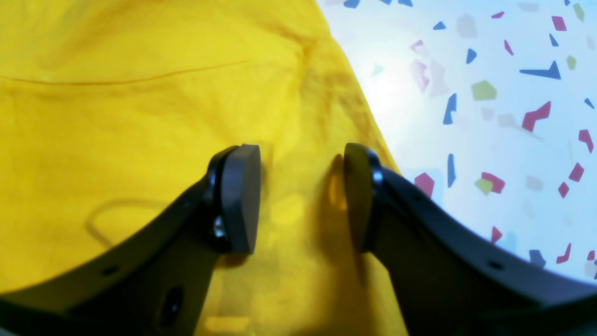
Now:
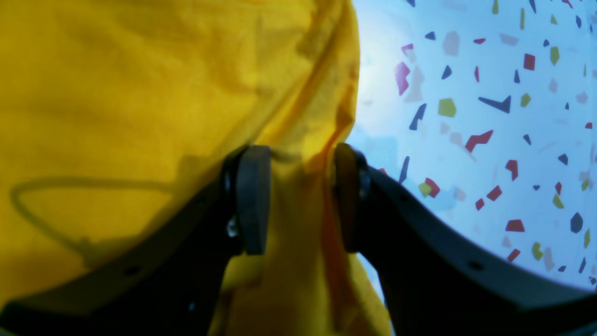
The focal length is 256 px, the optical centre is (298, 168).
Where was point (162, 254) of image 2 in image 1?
on the gripper
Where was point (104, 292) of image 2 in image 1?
on the gripper
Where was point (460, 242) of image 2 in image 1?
on the gripper
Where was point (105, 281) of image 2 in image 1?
on the gripper
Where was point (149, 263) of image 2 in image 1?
on the gripper
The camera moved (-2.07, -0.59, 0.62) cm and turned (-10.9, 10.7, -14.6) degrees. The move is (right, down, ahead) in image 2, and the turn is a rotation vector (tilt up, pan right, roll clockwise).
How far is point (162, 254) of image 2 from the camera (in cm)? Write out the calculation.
In image 1: it moves with the camera, so can't triangulate
Depth by eye ~ 6.0 cm
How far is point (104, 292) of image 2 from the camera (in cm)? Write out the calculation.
In image 1: it moves with the camera, so can't triangulate
Depth by eye ~ 4.8 cm
